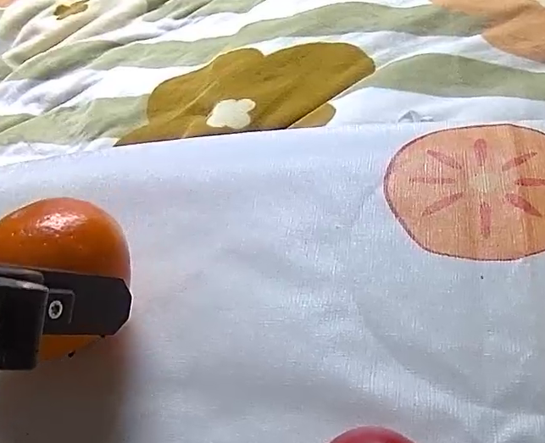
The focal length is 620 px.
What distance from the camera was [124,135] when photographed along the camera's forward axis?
70.7 centimetres

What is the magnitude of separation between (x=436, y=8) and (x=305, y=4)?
0.172 m

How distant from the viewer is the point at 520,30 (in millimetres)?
670

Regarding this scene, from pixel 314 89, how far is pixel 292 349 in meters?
0.494

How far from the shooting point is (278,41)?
74.4 centimetres

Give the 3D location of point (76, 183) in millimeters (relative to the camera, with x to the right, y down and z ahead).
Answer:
(-99, -21, 310)

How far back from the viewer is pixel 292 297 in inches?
8.86

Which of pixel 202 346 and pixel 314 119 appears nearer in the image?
pixel 202 346

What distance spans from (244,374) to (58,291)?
0.071m

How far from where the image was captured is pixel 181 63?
30.89 inches

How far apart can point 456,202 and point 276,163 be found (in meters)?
0.083

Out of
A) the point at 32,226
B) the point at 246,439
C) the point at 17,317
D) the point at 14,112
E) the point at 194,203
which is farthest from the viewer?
the point at 14,112

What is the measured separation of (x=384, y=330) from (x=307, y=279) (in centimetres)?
3.7

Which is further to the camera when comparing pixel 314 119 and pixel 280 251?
pixel 314 119

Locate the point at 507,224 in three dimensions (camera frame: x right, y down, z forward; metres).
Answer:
(0.088, 0.000, 0.227)

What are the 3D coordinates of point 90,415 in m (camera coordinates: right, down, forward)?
(-0.065, 0.065, 0.208)

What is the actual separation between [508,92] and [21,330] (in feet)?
1.848

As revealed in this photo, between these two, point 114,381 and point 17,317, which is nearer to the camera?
point 17,317

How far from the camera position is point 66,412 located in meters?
0.211

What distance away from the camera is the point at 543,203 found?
231 mm

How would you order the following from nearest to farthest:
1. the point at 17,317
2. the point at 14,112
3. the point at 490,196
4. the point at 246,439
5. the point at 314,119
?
the point at 17,317, the point at 246,439, the point at 490,196, the point at 314,119, the point at 14,112

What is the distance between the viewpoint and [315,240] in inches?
9.54

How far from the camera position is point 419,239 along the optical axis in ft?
0.761
